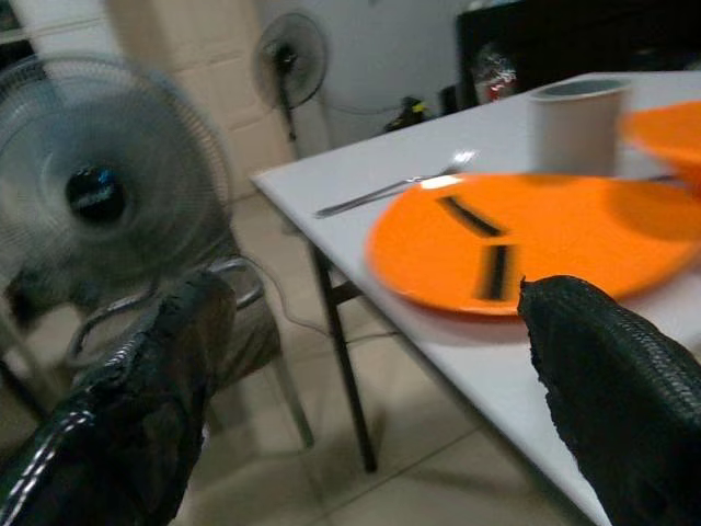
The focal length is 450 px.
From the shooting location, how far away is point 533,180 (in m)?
0.419

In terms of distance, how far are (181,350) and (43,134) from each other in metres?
0.878

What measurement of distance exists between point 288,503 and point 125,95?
842 millimetres

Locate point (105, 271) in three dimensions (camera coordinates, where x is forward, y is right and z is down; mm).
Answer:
(850, -466, 26)

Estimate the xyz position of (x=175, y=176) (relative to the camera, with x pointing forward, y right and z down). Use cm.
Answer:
(81.0, -31.5, -14.8)

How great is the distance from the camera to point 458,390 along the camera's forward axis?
24.2 centimetres

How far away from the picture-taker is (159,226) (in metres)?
0.826

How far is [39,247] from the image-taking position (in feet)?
2.583

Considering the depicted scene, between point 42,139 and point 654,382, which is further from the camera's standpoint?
point 42,139

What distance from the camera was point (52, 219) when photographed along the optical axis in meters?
0.773

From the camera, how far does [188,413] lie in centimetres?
7.4

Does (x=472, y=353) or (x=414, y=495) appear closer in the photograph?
(x=472, y=353)

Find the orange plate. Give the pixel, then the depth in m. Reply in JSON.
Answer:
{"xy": [526, 236], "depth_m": 0.351}

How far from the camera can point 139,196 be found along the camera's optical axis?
79.8cm

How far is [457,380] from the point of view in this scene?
24.4 centimetres

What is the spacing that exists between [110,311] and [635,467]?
1058mm

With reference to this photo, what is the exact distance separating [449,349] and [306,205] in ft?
1.083

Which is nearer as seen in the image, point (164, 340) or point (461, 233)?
point (164, 340)
